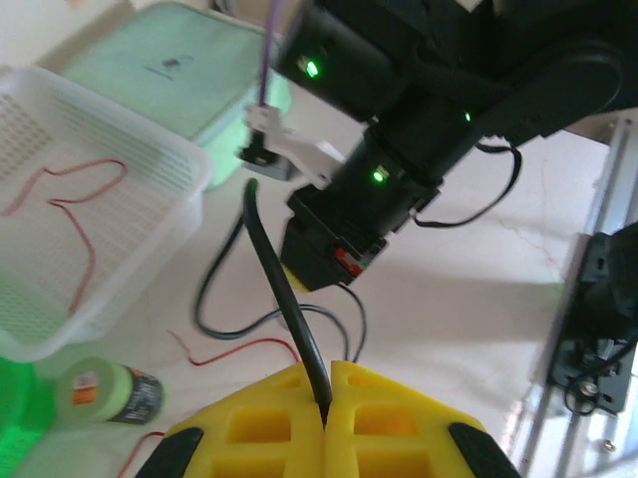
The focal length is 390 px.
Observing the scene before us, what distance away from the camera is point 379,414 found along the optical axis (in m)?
0.072

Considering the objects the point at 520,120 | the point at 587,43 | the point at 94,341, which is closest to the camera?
the point at 587,43

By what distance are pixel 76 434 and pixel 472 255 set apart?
47.4 centimetres

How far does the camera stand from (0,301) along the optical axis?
1.331 ft

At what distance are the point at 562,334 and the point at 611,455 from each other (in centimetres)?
11.4

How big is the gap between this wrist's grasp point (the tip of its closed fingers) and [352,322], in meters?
0.352

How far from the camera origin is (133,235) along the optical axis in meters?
0.496

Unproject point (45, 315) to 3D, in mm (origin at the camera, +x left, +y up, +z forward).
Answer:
(306, -86, 434)

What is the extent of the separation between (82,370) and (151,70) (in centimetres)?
39.2

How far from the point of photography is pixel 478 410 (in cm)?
39.0

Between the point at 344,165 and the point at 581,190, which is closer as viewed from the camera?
the point at 344,165

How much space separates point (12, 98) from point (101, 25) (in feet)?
0.615

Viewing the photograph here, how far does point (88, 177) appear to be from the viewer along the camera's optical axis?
0.543 metres

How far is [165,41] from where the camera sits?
0.550 meters

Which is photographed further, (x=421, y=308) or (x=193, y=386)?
(x=421, y=308)

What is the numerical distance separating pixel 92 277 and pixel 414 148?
1.392ft

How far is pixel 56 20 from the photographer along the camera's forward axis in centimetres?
54.9

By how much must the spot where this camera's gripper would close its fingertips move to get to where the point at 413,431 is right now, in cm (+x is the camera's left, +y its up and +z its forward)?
(-1.4, 0.2, -2.7)

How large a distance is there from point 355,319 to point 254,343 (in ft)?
0.377

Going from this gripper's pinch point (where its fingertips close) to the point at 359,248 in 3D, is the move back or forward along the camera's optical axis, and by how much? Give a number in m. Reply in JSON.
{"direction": "forward", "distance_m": 0.152}

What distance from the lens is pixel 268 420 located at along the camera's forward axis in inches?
2.85

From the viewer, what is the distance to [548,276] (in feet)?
1.487

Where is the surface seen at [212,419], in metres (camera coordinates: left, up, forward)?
(0.018, -0.031, 0.066)

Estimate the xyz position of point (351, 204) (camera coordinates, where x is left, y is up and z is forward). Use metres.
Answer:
(-0.020, 0.021, 0.250)

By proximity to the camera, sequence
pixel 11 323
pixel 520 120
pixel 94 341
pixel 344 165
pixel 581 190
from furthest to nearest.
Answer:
pixel 581 190 → pixel 94 341 → pixel 11 323 → pixel 344 165 → pixel 520 120

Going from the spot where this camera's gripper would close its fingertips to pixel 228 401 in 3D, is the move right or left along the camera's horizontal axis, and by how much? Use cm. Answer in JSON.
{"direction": "left", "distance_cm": 1.8}
